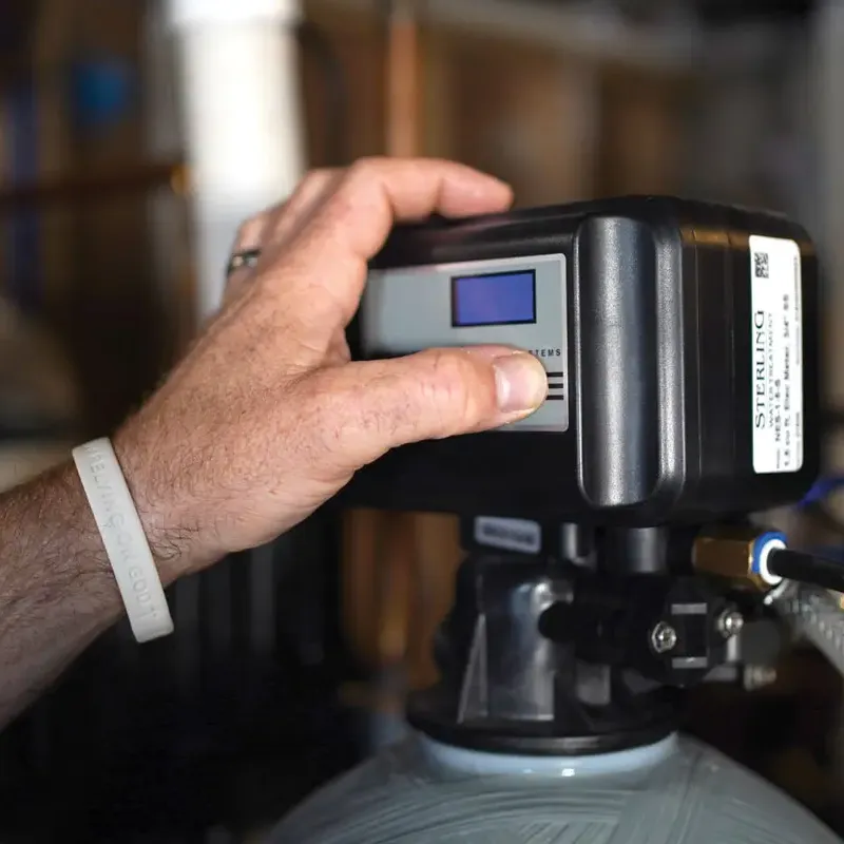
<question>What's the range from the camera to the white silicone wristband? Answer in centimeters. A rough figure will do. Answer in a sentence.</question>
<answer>I'd estimate 69 cm.</answer>
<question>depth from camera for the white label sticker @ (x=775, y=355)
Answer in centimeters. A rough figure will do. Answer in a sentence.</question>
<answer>It's about 67 cm away.</answer>
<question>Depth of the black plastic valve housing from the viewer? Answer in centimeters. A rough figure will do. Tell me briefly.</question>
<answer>Depth: 63 cm.</answer>
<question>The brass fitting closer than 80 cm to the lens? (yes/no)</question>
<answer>Yes</answer>
